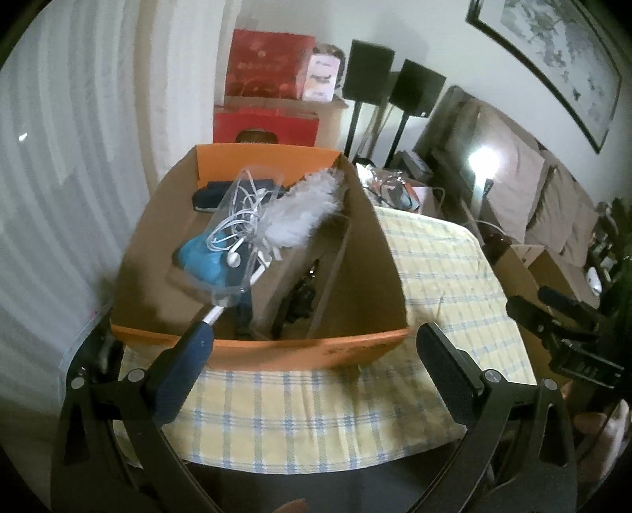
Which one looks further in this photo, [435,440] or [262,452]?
[435,440]

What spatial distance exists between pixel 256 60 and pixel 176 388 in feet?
2.377

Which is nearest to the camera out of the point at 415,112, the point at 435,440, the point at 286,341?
the point at 286,341

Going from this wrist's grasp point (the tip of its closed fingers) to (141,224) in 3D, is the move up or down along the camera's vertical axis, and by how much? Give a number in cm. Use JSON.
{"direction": "up", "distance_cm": 6.6}

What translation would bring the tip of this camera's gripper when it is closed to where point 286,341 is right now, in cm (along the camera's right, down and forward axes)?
(-1.8, 2.5, 2.8)

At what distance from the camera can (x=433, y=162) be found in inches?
38.22

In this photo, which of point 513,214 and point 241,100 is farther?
point 513,214

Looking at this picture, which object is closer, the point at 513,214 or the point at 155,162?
the point at 155,162

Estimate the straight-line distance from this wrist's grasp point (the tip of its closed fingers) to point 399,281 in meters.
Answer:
0.110

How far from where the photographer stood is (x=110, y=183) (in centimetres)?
28.1

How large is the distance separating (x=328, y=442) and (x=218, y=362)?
130 millimetres

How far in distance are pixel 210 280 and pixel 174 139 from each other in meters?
0.250

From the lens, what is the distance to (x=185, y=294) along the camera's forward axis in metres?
0.255

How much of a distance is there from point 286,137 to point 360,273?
0.488m

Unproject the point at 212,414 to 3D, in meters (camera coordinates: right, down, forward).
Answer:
(-0.096, 0.151, 0.180)

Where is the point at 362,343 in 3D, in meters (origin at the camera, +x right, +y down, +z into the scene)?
(0.037, 0.067, 0.172)

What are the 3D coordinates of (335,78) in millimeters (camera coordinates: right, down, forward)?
(68, -549, 610)

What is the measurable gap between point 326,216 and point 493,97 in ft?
4.322

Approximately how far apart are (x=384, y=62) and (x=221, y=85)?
0.516 metres

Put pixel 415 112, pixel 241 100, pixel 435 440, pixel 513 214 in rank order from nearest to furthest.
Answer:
1. pixel 435 440
2. pixel 241 100
3. pixel 415 112
4. pixel 513 214

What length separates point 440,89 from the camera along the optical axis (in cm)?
72.8

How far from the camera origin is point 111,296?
386mm

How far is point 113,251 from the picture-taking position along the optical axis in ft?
1.187

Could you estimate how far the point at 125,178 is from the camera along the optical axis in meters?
0.302

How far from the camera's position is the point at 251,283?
27.3cm

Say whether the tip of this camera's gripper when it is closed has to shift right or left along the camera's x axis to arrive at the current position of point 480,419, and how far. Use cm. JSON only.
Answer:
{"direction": "right", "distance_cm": 4.7}

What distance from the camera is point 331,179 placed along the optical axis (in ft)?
1.166
